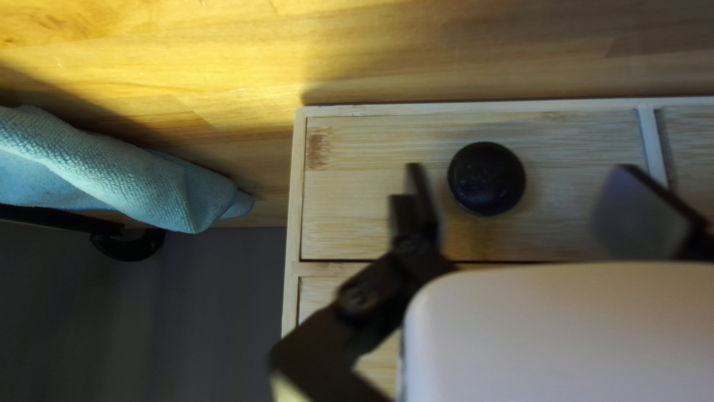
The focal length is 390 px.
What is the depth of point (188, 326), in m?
0.63
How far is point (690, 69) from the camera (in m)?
0.16
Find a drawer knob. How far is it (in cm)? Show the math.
Pixel: (485, 178)
Edge pixels: (469, 144), (503, 212)
Apparent size = sqrt((503 - 469)^2 + (212 - 144)^2) = 76 px
Real size ≈ 3.1 cm
Distance from the camera = focal length * real size / apparent size = 390 * 3.1 / 76 = 15.9 cm
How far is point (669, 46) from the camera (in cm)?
15.0
